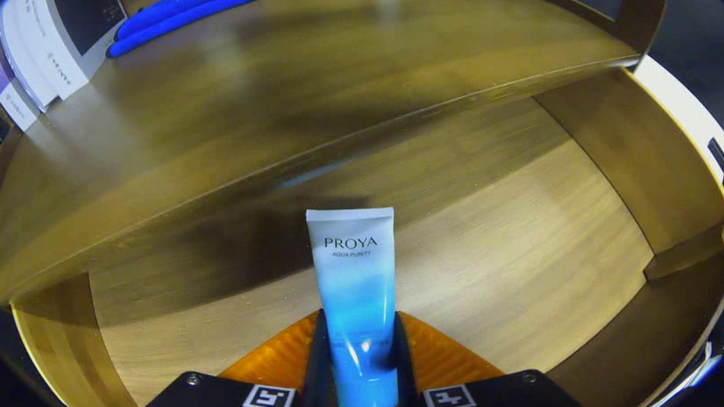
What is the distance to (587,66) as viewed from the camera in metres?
0.11

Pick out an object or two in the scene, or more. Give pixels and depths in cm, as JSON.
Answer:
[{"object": "wooden countertop", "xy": [281, 101], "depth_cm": 9.5}, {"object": "open wooden drawer", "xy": [493, 254], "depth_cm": 17.5}, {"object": "blue folded cloth", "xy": [187, 9], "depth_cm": 14.1}]

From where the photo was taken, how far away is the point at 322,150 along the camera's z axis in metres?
0.09

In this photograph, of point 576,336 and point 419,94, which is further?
point 576,336

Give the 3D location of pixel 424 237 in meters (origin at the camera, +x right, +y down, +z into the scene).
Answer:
(0.040, 0.025, 0.185)

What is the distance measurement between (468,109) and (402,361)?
10.9cm

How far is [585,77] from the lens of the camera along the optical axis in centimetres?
11.6

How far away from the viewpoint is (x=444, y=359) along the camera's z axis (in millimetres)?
89

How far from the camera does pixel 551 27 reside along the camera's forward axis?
5.41 inches

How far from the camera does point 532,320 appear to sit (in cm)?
15.1

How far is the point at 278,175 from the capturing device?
0.08 m

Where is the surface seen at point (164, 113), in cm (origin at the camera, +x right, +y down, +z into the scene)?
(-8.2, -4.2, 9.6)

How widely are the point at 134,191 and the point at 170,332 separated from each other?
147 millimetres

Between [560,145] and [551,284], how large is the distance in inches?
5.74

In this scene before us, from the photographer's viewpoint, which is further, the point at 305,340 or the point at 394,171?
the point at 394,171

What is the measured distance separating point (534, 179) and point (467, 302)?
0.12 m

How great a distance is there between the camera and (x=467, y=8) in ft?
0.47

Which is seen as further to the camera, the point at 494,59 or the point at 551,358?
the point at 551,358
